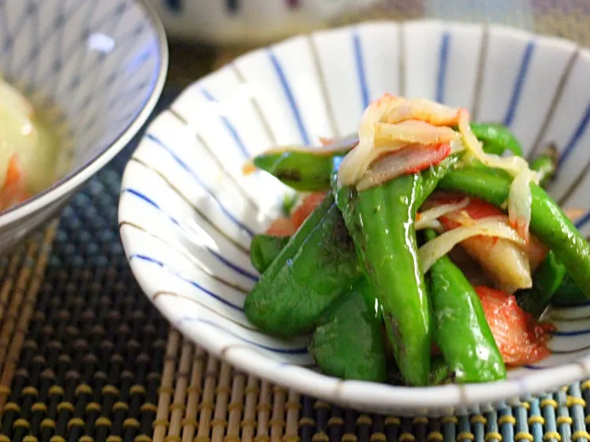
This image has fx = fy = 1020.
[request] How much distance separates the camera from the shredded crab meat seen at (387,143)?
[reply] 24.1 centimetres
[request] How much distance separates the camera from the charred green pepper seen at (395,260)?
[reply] 22.4 centimetres
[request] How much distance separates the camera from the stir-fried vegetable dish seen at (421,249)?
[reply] 23.6 centimetres
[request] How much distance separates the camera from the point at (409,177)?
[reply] 23.5 centimetres
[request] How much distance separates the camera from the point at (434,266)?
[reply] 23.3 centimetres
